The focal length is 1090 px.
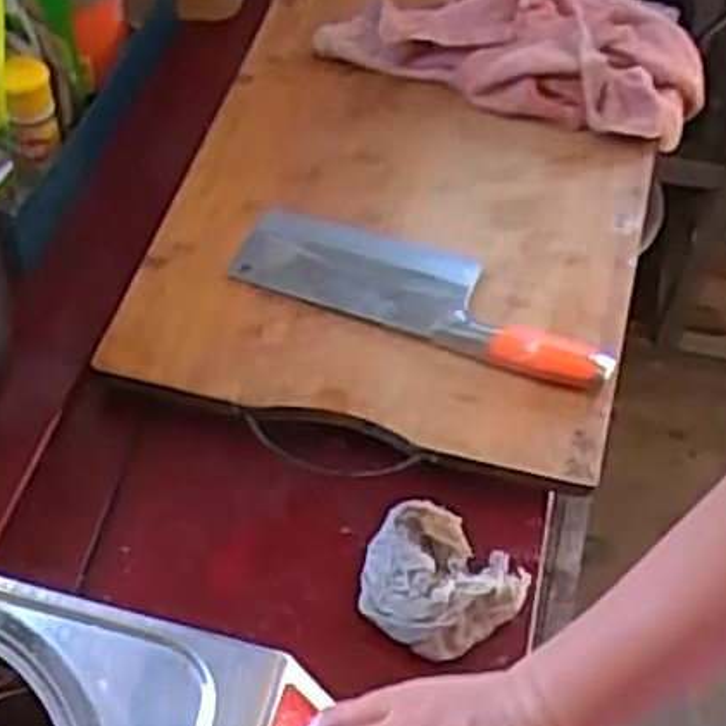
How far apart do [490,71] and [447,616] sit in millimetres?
477

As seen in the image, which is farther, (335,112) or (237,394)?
(335,112)

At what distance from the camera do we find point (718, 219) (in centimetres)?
145.4

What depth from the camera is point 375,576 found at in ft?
2.255

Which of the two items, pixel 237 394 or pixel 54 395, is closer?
pixel 237 394

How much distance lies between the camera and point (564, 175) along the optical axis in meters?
0.920

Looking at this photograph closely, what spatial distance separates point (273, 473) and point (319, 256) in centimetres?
17.6

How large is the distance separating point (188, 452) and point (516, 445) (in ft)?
0.741

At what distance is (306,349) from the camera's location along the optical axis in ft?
2.584

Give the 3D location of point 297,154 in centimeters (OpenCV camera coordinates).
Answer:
(-5.3, -16.3, 90.5)

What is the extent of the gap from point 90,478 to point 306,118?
37.5 cm

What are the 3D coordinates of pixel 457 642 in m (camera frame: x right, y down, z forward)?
(0.061, 0.179, 0.681)

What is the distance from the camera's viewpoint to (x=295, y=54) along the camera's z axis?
0.971 meters

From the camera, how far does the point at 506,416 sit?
2.530 ft

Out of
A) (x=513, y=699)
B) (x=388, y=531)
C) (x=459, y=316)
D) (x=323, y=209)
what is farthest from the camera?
(x=323, y=209)

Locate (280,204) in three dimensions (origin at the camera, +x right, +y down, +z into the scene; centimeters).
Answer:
(-6.5, -12.0, 87.3)

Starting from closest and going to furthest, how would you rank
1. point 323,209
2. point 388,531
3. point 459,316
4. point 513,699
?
point 513,699, point 388,531, point 459,316, point 323,209

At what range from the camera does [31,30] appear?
809 mm

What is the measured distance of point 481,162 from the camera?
0.922 meters

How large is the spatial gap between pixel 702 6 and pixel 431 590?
123.1 centimetres

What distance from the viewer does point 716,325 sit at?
5.185 feet

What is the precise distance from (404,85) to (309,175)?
13.3 cm

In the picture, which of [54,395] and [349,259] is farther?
[54,395]
